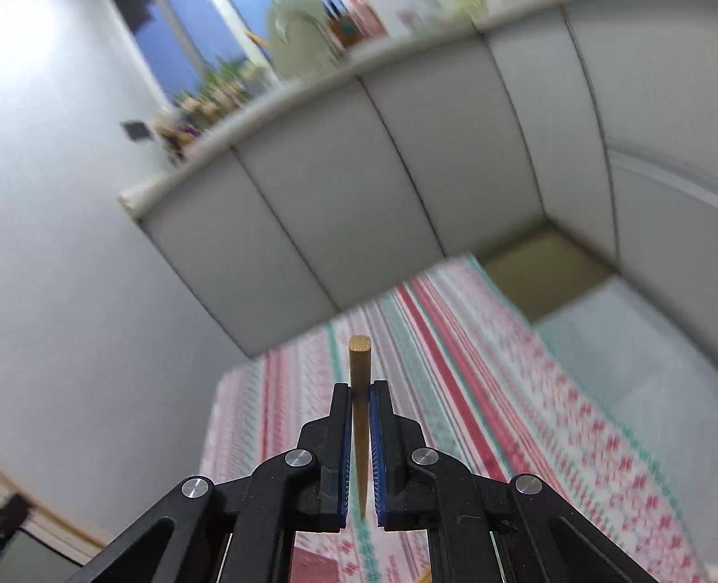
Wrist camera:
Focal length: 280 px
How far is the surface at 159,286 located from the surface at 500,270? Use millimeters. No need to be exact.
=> 1059
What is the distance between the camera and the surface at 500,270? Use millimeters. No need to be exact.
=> 963
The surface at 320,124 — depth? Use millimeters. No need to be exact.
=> 753
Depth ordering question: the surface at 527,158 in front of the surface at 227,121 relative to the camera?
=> yes
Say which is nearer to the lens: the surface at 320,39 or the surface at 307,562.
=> surface at 307,562
